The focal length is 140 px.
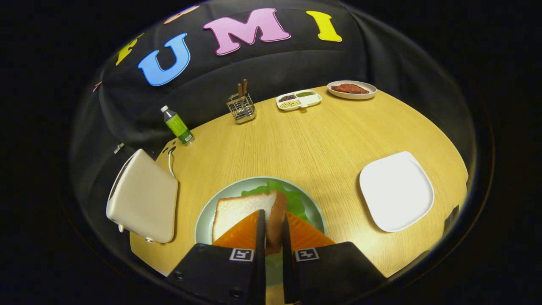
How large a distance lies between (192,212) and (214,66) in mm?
652

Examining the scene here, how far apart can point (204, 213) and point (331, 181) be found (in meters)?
0.235

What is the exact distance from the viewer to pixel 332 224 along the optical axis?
0.170 m

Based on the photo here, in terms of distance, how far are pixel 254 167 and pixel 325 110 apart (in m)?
0.292

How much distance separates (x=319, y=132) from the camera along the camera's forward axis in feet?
1.079

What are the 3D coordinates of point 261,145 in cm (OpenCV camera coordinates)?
(-3.3, -3.7, 35.3)

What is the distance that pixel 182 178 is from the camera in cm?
34.0

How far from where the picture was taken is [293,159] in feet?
0.943

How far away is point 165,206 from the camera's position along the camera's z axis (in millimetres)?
209

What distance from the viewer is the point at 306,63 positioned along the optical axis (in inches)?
19.79

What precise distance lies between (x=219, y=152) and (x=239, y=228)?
0.316 metres

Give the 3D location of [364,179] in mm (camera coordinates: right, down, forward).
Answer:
(150, 41, 194)

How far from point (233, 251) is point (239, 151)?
1.041 ft

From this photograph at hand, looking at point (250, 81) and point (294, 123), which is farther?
point (250, 81)

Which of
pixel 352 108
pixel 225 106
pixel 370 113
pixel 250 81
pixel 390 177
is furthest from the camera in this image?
pixel 225 106

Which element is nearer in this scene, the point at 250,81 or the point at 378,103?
the point at 378,103

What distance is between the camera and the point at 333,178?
0.227m

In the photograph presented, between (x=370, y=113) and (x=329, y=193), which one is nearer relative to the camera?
(x=329, y=193)

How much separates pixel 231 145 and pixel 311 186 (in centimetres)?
26.9

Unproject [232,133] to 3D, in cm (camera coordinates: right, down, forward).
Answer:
(-14.3, -9.7, 45.0)

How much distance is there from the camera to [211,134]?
0.497 metres

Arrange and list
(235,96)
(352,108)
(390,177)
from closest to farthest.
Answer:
(390,177) → (352,108) → (235,96)

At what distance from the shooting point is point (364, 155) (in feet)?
0.778
